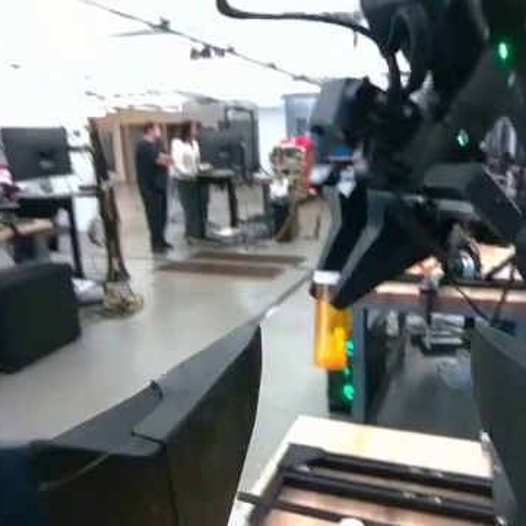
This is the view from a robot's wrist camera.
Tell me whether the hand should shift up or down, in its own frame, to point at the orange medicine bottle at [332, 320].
down
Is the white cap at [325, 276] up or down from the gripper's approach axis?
down
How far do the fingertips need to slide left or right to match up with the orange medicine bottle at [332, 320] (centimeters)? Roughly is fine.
1 centimeter left
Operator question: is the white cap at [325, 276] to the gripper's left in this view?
yes
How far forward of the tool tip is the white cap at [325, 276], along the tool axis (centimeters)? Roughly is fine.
18 centimeters
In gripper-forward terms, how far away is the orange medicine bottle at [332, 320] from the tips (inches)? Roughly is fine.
7 inches
